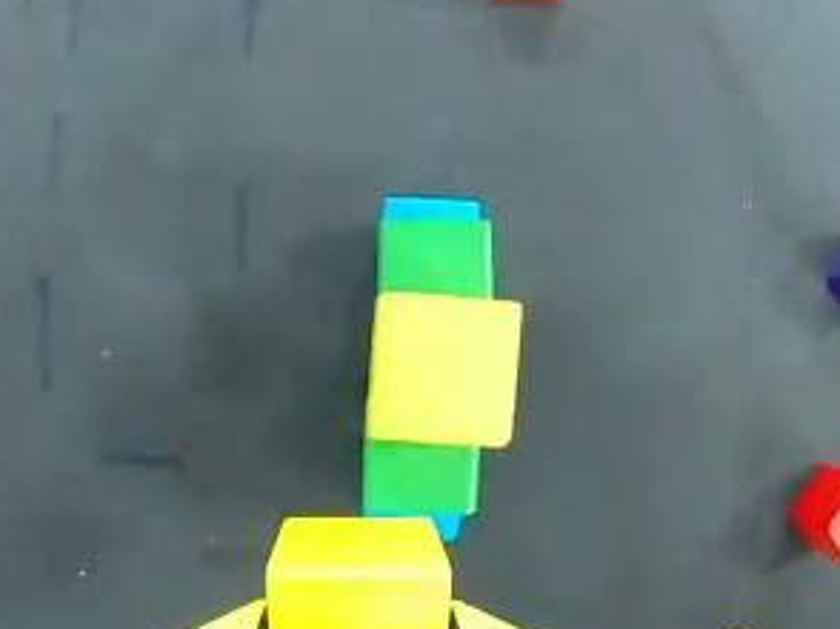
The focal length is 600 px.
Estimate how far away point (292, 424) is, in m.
0.217
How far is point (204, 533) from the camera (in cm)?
21.9
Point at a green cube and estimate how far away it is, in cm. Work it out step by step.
Location: (427, 255)
Endpoints: (381, 258), (490, 258)
Size in the image = 490 - 381 = 109 px
Actual size ≈ 2.9 cm
Depth = focal length × actual size / size in the image = 600 × 2.9 / 109 = 16.0 cm
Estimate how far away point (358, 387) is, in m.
0.215
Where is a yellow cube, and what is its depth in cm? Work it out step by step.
Location: (447, 353)
Endpoints: (438, 444), (449, 296)
Size in the image = √((449 - 438)² + (444 - 296)²) = 148 px
Actual size ≈ 3.1 cm
Depth = focal length × actual size / size in the image = 600 × 3.1 / 148 = 12.6 cm
